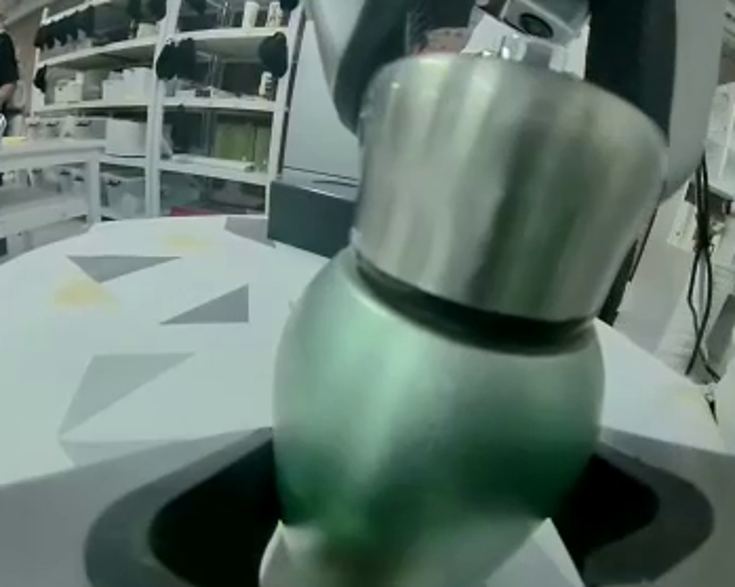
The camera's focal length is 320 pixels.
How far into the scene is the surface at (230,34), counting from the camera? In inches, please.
59.0 inches
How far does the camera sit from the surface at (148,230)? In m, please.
0.338 meters
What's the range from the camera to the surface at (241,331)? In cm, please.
19.9 centimeters
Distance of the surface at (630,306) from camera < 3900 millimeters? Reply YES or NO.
YES
